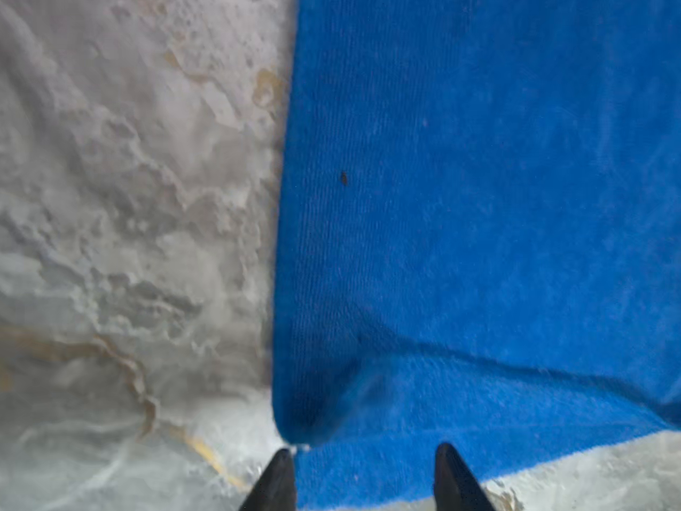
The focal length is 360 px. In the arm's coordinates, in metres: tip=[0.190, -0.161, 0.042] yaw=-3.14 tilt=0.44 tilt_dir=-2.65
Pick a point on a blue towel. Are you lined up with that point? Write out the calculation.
Blue towel: at (555, 152)
Where the gripper would land: (327, 402)
Offset right in the picture ≈ 0.083 m
Offset up in the picture ≈ 0.075 m
Picture right, in the arm's axes = (cos(yaw), sin(yaw)) = (cos(-3.14), sin(-3.14)) = (-1.000, -0.002)
Picture up, in the arm's axes = (-sin(yaw), cos(yaw)) = (0.002, -1.000)
Move = offset right × picture right + offset up × picture up = 0.083 × (-1.000, -0.002) + 0.075 × (0.002, -1.000) = (-0.083, -0.075) m
Target = tip + move = (0.190, -0.161) + (-0.083, -0.075) = (0.107, -0.236) m
Distance to move = √((-0.083)² + (-0.075)²) = 0.112 m
Lined up (within 0.02 m)? 0.112 ≥ 0.02, so no
